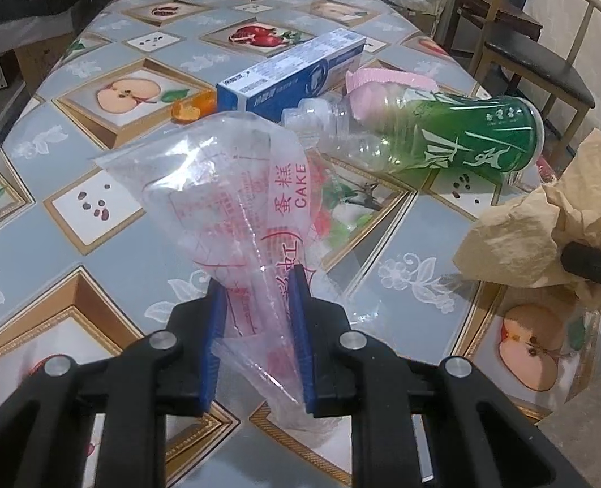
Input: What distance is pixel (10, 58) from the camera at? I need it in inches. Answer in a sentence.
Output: In camera coordinates, pixel (10, 58) has a depth of 38.7 in.
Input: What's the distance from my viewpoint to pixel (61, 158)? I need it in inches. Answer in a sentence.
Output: Along the camera's viewing axis, pixel (61, 158) is 9.3 in out.
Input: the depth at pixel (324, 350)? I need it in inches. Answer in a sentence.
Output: The photo places pixel (324, 350) at a depth of 3.2 in.
